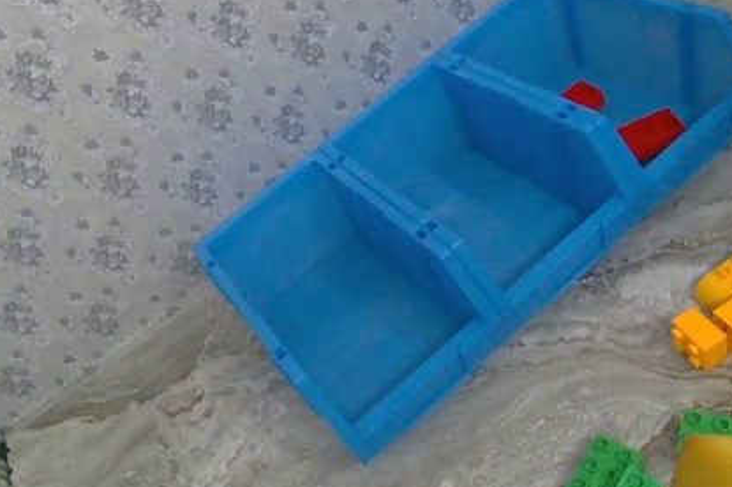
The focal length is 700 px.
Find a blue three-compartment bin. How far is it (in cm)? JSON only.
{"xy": [360, 253], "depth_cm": 70.4}
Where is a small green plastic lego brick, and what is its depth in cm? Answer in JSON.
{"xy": [598, 472], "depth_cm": 46.0}
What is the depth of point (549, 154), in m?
0.61
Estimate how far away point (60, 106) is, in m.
0.63
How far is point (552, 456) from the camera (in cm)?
49.9
